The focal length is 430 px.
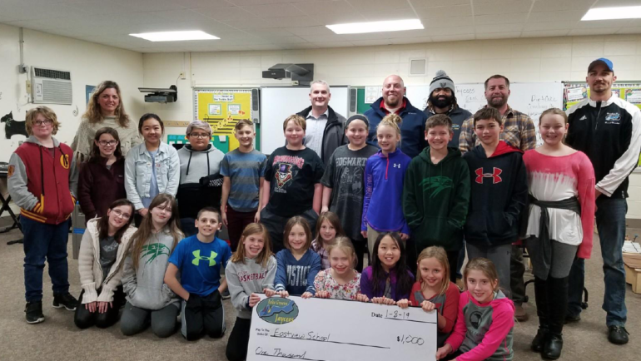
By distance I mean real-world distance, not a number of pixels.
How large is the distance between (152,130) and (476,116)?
82.8 inches

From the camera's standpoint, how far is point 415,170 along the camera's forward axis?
2332 millimetres

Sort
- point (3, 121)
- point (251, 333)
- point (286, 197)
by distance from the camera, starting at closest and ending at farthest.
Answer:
point (251, 333) → point (286, 197) → point (3, 121)

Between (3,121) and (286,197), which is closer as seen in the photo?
(286,197)

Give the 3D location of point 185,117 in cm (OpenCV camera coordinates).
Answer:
(-235, -109, 750)

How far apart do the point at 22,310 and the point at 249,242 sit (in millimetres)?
1832

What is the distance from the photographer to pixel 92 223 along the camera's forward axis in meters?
2.80

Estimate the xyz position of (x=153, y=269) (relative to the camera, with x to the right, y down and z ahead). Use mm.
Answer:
(-1033, 554, 2668)

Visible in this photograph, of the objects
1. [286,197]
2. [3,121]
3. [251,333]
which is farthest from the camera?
[3,121]

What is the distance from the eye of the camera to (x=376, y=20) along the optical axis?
5.01m

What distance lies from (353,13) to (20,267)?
13.6 feet

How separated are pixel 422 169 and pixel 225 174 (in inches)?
58.5

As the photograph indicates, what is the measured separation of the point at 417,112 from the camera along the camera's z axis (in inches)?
115

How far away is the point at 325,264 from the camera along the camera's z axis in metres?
2.51

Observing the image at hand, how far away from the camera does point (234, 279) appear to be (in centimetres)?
245

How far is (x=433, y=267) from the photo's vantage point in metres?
2.08

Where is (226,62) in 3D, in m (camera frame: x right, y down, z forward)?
(-1.58, -1.97, 7.20)

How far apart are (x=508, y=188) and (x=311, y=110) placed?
160cm

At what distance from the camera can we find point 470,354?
1.96m

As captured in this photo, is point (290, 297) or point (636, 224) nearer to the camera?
point (290, 297)

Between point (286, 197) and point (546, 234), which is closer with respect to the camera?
point (546, 234)

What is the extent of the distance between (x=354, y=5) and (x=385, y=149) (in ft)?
8.24

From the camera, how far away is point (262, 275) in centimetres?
245
